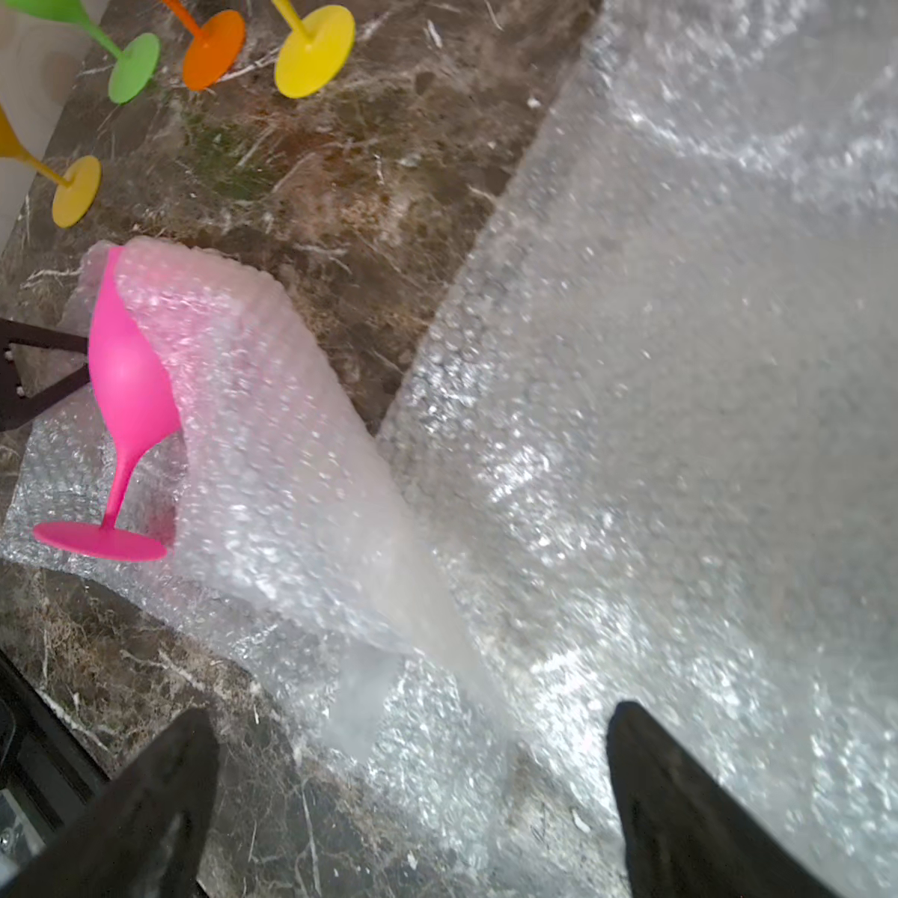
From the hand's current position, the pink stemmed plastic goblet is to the left.
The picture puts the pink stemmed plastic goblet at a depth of 29.5 centimetres.
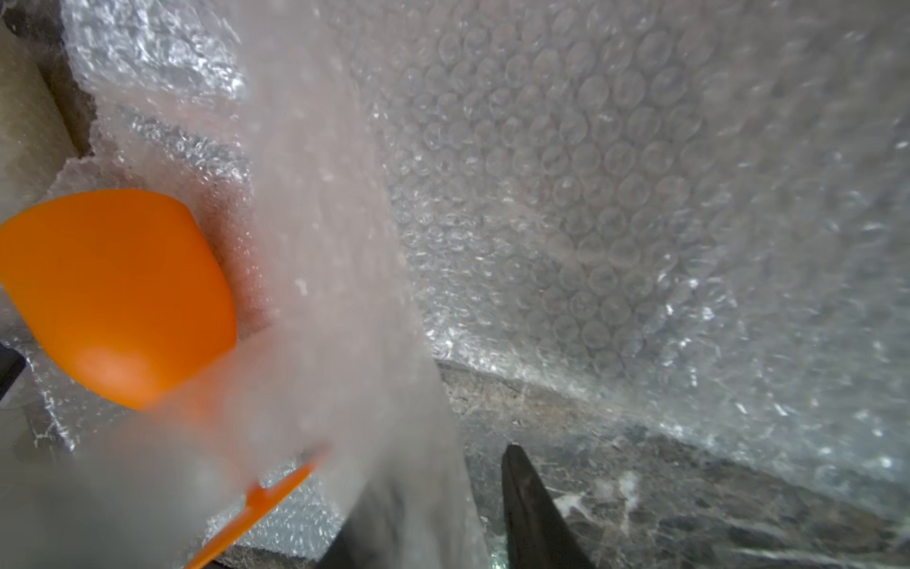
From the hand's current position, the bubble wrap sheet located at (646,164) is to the right.
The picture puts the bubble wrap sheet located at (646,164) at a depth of 9.8 centimetres.
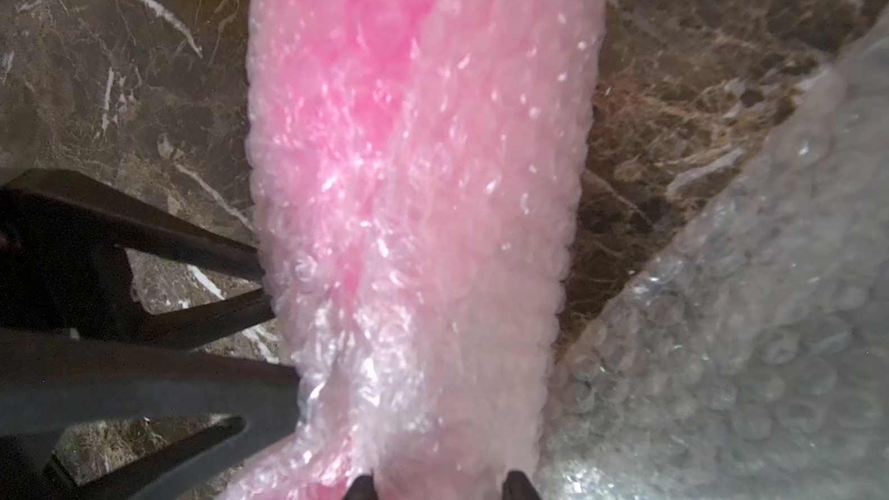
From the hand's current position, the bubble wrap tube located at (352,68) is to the left.
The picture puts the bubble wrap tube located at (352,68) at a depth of 8.3 centimetres.
